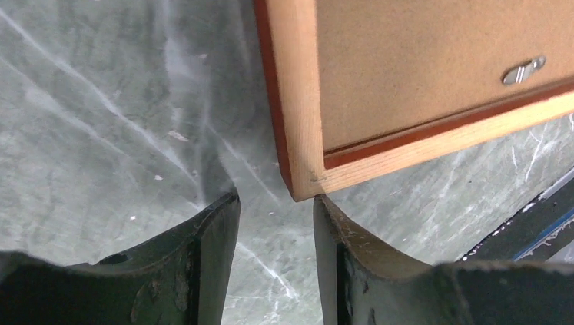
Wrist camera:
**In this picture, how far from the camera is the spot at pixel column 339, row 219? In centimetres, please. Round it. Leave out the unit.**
11

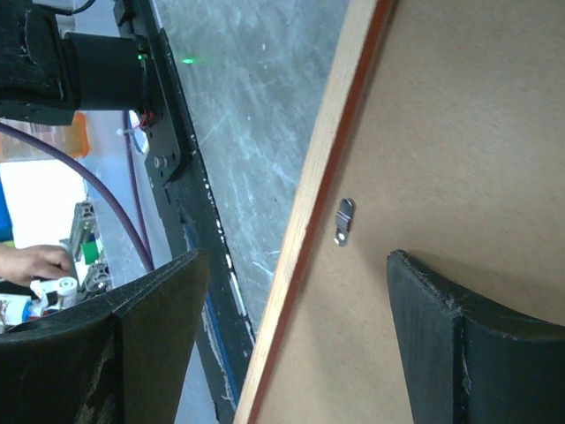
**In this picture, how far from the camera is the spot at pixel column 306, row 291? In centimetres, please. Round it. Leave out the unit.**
21

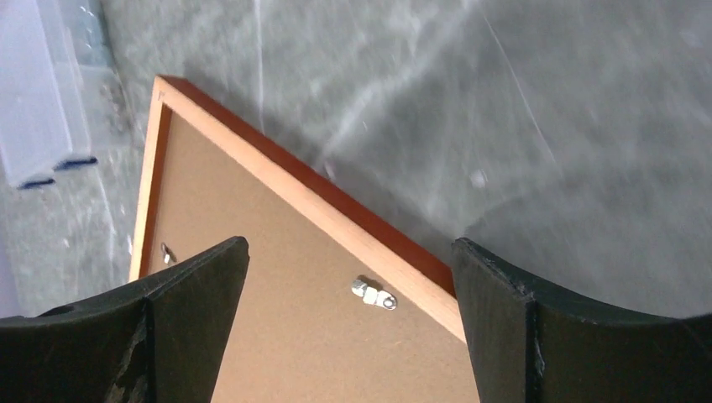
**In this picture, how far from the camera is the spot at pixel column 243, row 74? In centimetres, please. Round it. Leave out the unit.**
22

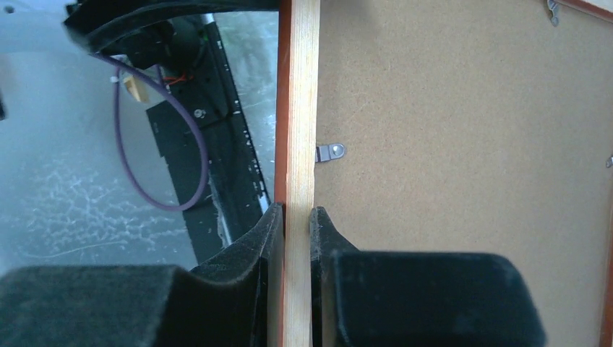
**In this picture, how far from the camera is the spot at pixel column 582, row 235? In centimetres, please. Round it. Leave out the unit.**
27

